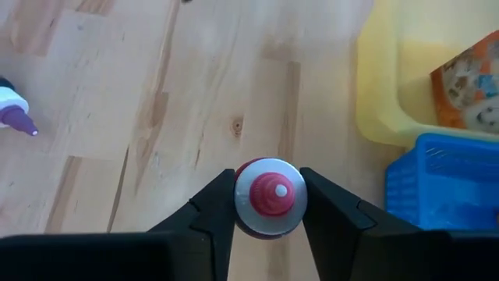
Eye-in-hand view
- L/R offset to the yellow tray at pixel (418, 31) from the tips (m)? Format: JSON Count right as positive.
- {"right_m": 0.153}
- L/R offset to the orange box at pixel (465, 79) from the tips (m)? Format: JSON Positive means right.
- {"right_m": 0.155}
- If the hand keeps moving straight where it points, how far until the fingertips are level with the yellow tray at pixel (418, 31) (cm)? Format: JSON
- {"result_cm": 17.0}
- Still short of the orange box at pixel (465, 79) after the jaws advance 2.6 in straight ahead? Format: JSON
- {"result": true}
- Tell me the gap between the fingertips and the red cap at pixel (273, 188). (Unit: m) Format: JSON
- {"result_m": 0.021}
